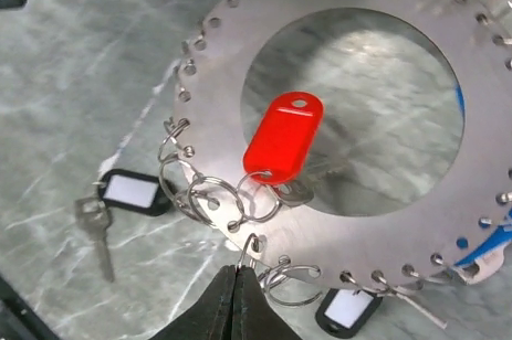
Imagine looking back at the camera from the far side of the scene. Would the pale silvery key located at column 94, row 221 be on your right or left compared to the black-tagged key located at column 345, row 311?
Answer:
right
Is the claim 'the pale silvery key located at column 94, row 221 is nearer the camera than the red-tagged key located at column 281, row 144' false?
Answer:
yes
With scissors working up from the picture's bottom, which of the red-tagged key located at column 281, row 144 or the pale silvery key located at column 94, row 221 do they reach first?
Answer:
the pale silvery key
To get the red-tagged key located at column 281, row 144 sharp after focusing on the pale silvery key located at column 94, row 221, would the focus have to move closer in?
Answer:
yes
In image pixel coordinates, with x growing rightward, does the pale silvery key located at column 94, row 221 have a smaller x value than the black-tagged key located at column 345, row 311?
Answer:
yes
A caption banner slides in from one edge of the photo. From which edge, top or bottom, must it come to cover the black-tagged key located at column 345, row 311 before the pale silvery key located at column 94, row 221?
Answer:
bottom
